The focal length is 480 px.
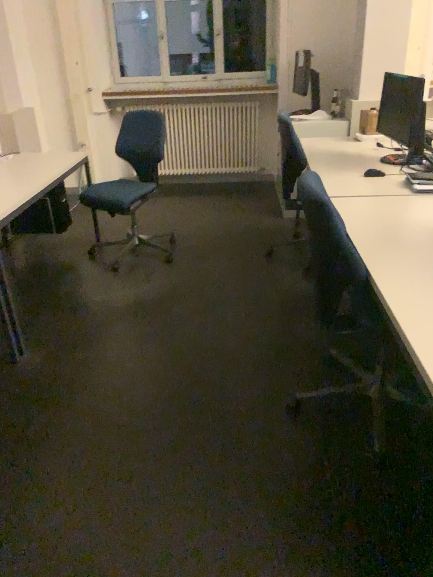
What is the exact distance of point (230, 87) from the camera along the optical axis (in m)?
4.87

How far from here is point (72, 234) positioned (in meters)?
4.08

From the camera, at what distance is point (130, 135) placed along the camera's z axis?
3469 mm

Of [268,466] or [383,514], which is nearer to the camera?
[383,514]

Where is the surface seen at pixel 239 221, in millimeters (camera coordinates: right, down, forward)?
(207, -541, 4227)

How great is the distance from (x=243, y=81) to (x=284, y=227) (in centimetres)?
184

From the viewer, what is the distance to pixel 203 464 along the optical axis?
1796 mm

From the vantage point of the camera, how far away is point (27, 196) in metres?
2.61

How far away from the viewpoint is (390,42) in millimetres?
3625

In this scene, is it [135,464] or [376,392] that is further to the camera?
[376,392]

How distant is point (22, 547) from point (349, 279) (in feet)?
4.51

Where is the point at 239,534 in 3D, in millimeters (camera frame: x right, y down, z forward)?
(75, 809, 1540)

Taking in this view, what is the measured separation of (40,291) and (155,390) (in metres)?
1.34

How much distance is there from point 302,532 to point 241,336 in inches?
46.5

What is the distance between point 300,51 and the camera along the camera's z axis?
461 cm

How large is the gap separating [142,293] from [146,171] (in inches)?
37.5

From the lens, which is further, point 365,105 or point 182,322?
point 365,105

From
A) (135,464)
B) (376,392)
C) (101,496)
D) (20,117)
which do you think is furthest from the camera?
(20,117)

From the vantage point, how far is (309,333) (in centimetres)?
257

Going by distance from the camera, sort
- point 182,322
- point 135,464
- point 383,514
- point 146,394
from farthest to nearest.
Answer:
point 182,322
point 146,394
point 135,464
point 383,514

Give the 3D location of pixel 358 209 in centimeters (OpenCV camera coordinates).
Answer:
(63, -32, 213)

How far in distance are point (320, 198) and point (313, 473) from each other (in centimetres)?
98

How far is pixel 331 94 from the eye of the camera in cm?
475
